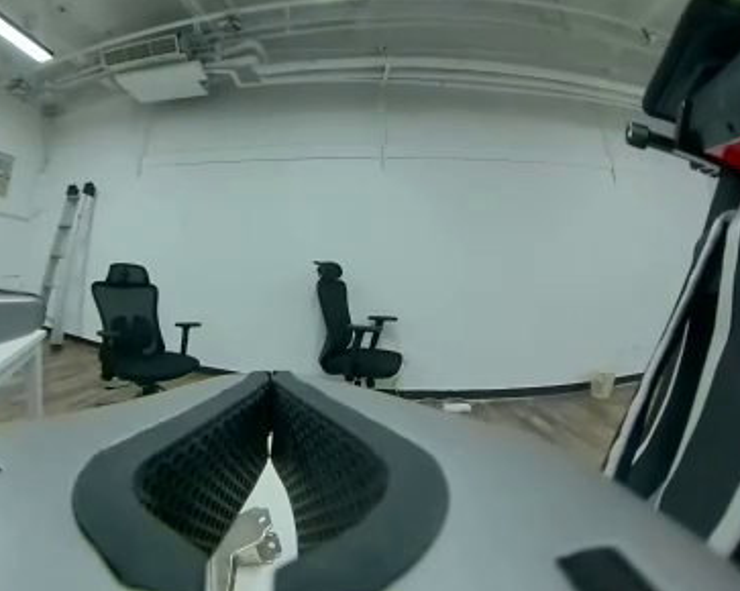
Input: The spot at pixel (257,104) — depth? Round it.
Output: About 2.4 meters from the camera.
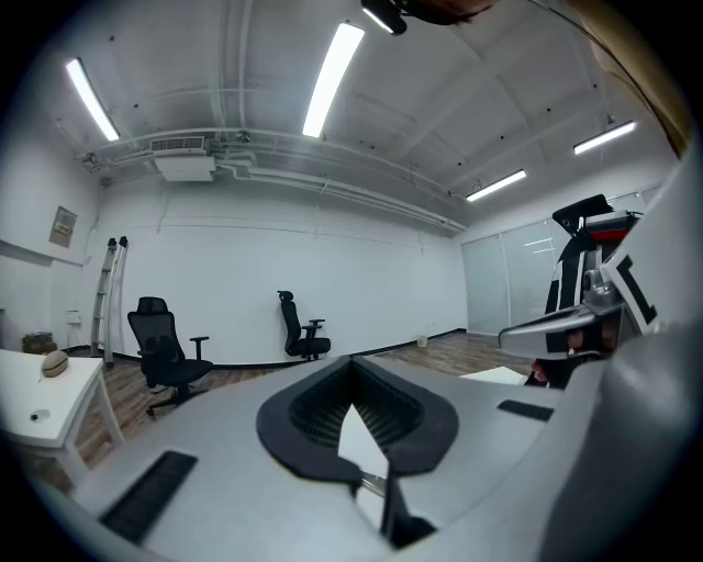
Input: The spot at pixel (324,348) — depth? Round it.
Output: About 2.0 meters from the camera.
